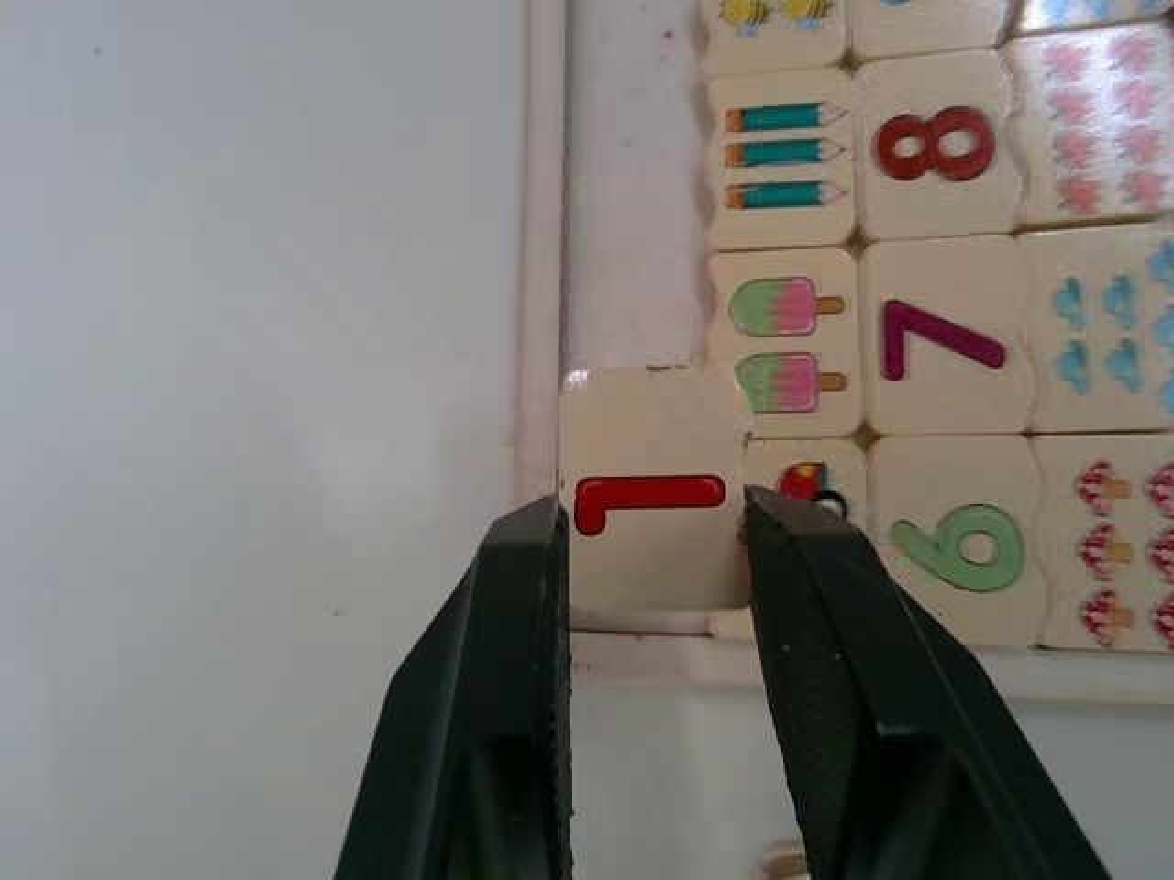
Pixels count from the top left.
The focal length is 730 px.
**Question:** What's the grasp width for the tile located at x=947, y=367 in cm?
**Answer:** 2.6 centimetres

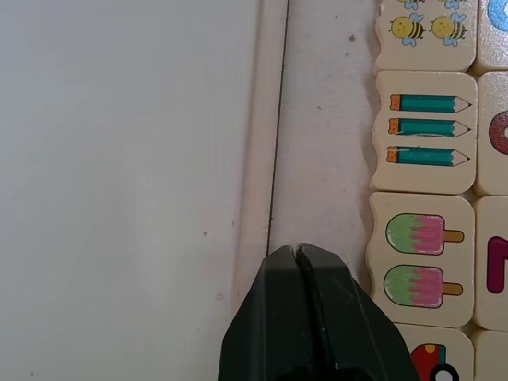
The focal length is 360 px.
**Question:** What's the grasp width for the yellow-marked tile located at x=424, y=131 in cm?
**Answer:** 2.8 centimetres

